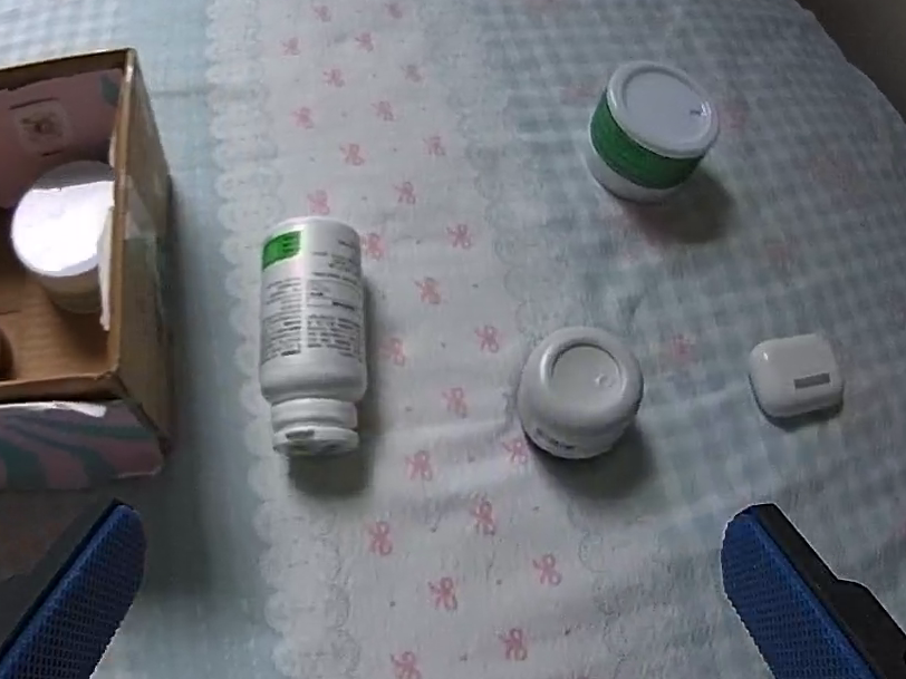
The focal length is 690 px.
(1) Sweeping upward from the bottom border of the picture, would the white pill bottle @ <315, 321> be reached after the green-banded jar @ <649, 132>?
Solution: no
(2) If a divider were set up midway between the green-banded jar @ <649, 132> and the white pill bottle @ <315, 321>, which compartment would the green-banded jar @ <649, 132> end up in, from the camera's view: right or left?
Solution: right
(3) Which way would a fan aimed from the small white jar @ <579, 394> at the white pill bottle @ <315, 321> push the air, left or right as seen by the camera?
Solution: left
